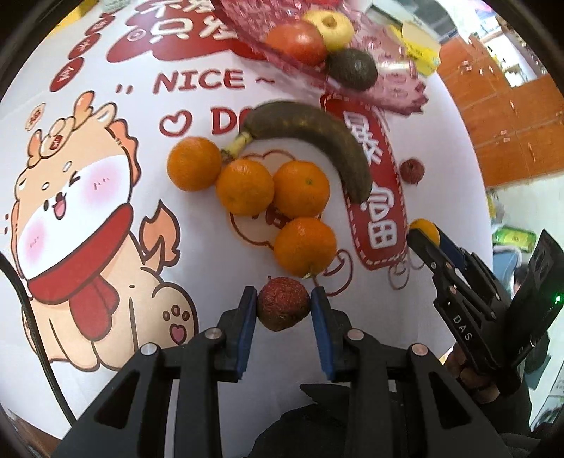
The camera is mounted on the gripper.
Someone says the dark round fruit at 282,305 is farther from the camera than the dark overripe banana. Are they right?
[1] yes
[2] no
2
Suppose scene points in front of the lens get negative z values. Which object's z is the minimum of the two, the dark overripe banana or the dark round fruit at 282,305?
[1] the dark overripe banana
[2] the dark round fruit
1
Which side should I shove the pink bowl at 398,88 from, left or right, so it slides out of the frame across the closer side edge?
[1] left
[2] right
1
